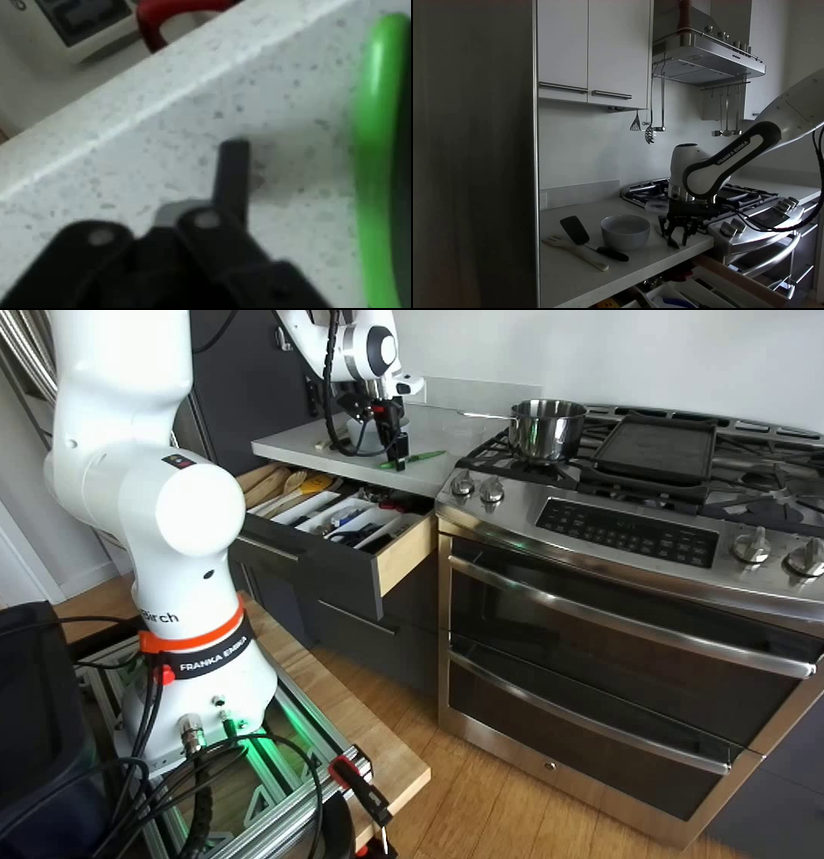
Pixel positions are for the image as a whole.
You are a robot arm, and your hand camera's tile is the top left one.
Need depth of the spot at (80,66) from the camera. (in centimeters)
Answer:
about 30.5 centimeters
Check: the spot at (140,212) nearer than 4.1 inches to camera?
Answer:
no
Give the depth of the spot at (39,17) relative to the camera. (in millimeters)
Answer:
about 291 millimeters
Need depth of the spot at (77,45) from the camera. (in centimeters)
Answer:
about 29.9 centimeters
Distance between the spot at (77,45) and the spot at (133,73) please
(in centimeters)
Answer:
about 12.3 centimeters
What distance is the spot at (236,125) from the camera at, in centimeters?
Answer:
about 16.1 centimeters
